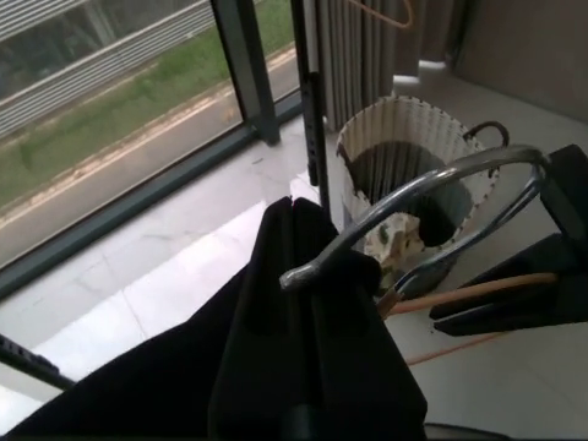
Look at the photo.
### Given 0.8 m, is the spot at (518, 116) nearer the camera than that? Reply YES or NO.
NO

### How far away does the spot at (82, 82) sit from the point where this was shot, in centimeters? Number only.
121.9

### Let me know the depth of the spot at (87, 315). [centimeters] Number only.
129.7

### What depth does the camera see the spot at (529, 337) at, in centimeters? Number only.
116.2

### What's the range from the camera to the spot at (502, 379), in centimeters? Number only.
110.7

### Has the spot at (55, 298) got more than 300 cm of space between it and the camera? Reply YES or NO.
NO

